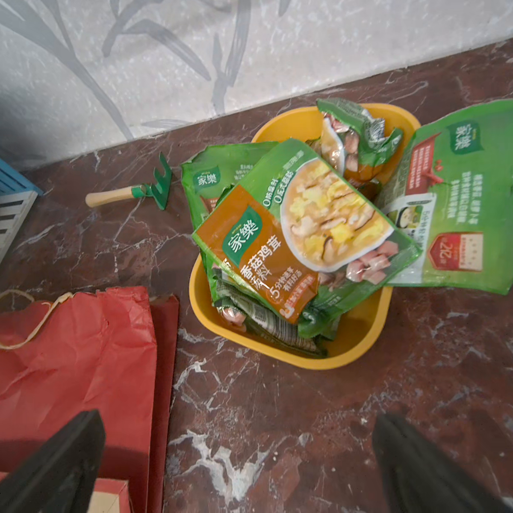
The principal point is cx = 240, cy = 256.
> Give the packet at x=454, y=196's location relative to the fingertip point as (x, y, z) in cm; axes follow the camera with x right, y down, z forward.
(14.2, -8.8, 9.2)
